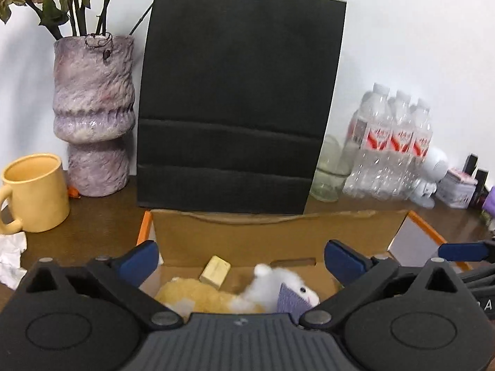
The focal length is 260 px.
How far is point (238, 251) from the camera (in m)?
0.272
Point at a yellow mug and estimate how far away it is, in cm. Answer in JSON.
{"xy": [34, 192], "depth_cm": 24.3}
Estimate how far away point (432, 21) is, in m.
0.381
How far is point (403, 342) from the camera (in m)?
0.043
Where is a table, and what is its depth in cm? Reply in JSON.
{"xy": [104, 220], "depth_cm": 31.8}
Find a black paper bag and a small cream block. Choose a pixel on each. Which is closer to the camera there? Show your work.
Black paper bag: at (240, 98), depth ≈ 32.5 cm
Small cream block: at (214, 271), depth ≈ 25.5 cm
Depths: 25.5 < 32.5
Answer: small cream block
